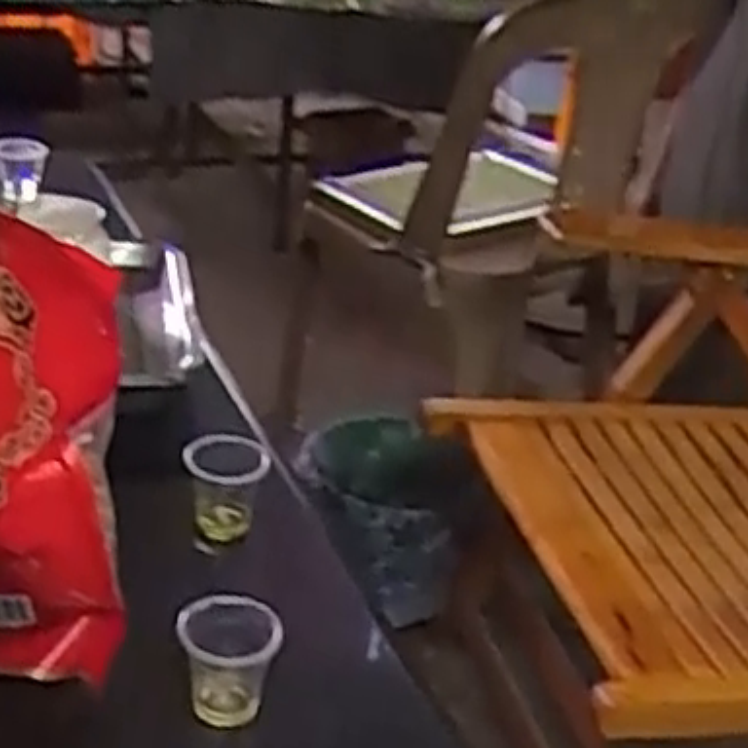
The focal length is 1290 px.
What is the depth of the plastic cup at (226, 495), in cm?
83.7
